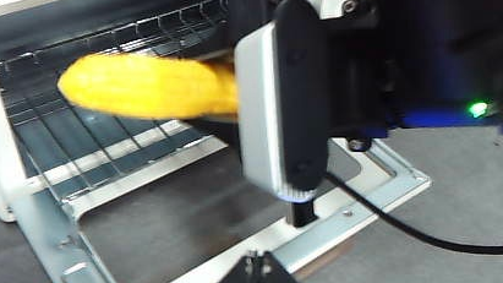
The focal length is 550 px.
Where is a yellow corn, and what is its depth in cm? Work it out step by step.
Pixel: (135, 86)
Edges: (147, 56), (147, 118)
Span in pixels = 118 - 56 = 62 px
Real span ≈ 2.9 cm
Distance = focal length * real span / span in pixels = 550 * 2.9 / 62 = 25.7 cm
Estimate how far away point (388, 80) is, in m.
0.25
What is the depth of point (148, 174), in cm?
47.3
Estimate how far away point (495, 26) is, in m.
0.21
